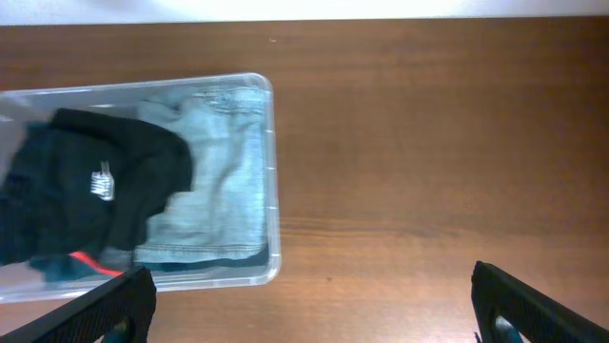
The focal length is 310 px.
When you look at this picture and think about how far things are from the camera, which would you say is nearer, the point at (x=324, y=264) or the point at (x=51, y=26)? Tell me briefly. The point at (x=324, y=264), I think.
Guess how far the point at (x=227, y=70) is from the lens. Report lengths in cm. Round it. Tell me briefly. Looks like 59 cm.
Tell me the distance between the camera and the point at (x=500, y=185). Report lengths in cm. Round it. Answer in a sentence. That's 52 cm.
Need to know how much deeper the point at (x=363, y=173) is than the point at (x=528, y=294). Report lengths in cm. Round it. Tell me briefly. About 46 cm.
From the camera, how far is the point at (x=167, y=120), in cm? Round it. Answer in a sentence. It's roughly 42 cm from the lens.
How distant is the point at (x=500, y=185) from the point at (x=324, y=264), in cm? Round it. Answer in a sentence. That's roughly 33 cm.
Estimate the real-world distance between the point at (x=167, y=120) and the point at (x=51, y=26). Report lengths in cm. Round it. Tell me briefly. Best guess: 45 cm.
